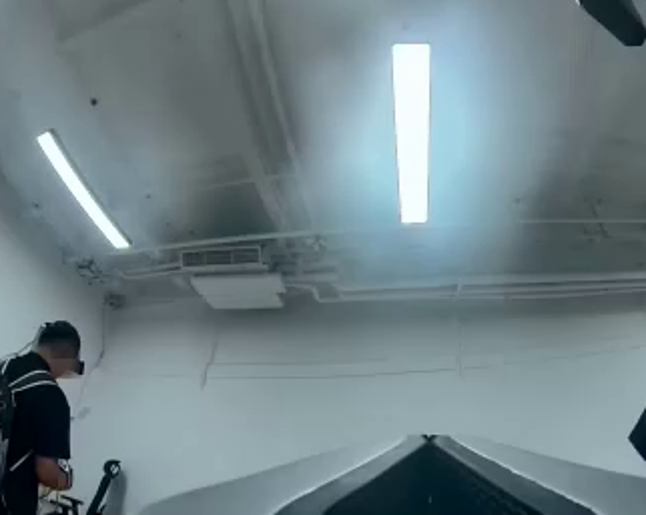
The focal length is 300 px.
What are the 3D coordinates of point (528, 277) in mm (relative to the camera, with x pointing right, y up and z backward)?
(1799, -156, -2254)

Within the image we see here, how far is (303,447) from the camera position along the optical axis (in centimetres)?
244.3

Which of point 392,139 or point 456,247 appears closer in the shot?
point 392,139

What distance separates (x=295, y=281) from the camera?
2913 mm

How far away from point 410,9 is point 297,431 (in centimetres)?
345.5

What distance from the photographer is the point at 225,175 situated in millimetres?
2892

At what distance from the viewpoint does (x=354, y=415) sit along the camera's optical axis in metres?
2.503

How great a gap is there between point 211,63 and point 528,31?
2.314 metres

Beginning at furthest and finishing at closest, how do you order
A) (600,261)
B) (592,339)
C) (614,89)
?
1. (600,261)
2. (592,339)
3. (614,89)

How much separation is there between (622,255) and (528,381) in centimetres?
209.6

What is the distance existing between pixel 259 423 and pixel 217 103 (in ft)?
8.961

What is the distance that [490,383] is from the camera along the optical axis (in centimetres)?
228.7

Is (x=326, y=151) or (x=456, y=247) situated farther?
(x=456, y=247)

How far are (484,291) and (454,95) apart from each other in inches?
68.86

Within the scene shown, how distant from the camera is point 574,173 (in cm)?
234.0

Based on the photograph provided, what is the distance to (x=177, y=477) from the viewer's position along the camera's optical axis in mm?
2541

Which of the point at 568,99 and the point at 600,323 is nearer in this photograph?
the point at 568,99

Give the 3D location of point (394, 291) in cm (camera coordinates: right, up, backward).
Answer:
(62.8, -30.7, -268.1)

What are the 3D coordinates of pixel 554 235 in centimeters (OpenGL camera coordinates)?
(249.0, 30.4, -266.1)

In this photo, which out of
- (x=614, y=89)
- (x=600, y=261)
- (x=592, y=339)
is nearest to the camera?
(x=614, y=89)

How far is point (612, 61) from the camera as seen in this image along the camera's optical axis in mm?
1504

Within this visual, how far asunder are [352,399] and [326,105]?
2508 millimetres

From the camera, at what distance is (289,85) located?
7.450 ft
